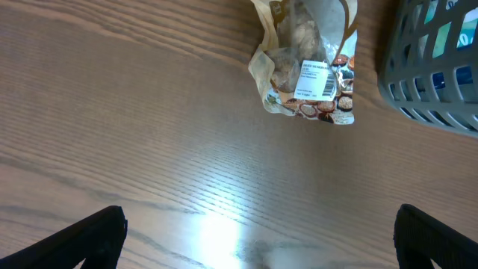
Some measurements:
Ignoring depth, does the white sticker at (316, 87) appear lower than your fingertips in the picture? No.
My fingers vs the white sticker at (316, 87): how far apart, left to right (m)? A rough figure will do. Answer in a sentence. The lateral move that lines the hand up with the white sticker at (316, 87) is 0.08 m to the right.
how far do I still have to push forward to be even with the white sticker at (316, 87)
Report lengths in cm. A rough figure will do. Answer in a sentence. The forward offset of the white sticker at (316, 87) from the gripper's fingertips along the gripper's axis is 18 cm.
